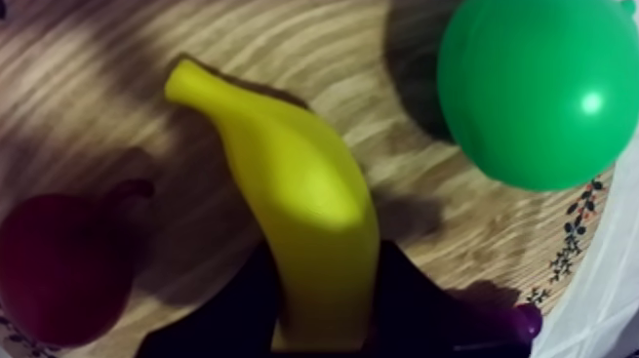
<question>Depth ordering question: the spot at (184, 107) in front of the spot at (571, 233) relative to the camera? Answer yes or no.</question>
<answer>yes</answer>
<question>what is the distance from camera to the spot at (182, 251) minus the distance to the spot at (268, 206)
Use a full sentence.</question>
<answer>How much farther the spot at (182, 251) is than the spot at (268, 206) from the camera: 0.033 m.</answer>
<question>Which has the larger depth value, the small red fruit near (55, 269) or the spot at (136, 238)? Use a full sentence.</question>
<answer>Between the spot at (136, 238) and the small red fruit near (55, 269), the one that lies farther from the camera is the spot at (136, 238).</answer>
<question>Estimate the distance that separates the spot at (280, 50) and the small red fruit near (55, 269). Use a full sentence.</question>
<answer>The real-world distance between the spot at (280, 50) and the small red fruit near (55, 269) is approximately 0.092 m.</answer>
<question>How far into the scene is the spot at (493, 206), counting from the camera? Use a full sentence.</question>
<answer>Measured from the camera, the spot at (493, 206) is 0.155 m away.</answer>
<question>Give the 3D distance separating the spot at (493, 206) and the spot at (182, 251). Use a full sentence.</question>
<answer>Taking depth into account, the spot at (493, 206) and the spot at (182, 251) are 0.131 m apart.</answer>
<question>distance from the spot at (571, 233) to the spot at (136, 238)? Use a full sentence.</question>
<answer>From the spot at (571, 233) to the spot at (136, 238) it is 0.207 m.</answer>
<question>From the camera, how far is the spot at (280, 50)? Use a full sentence.</question>
<answer>The distance between the lens and the spot at (280, 50) is 0.110 m.</answer>
